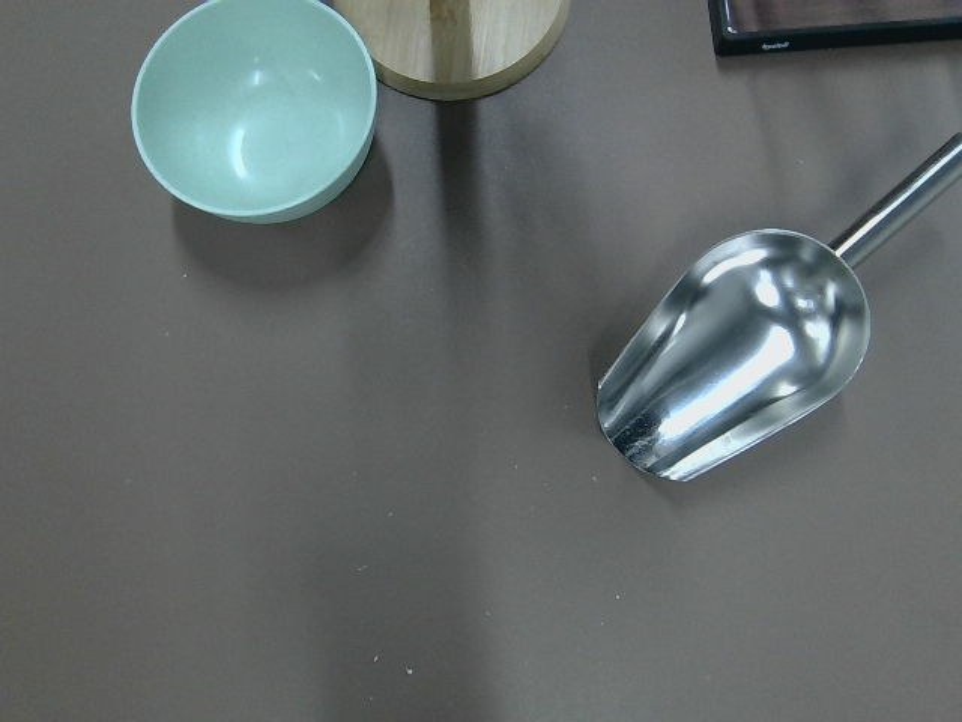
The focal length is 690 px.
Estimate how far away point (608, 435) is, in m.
0.383
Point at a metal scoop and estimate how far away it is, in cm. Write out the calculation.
Pixel: (759, 334)
Opposite edges: (753, 231), (841, 387)
Size in pixels = sqrt((841 - 753)**2 + (387 - 231)**2) = 179 px
Physical size ~ 9.2 cm
Depth = focal length * physical size / size in pixels = 690 * 9.2 / 179 = 35.5 cm
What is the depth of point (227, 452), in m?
0.397
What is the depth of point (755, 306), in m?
0.373
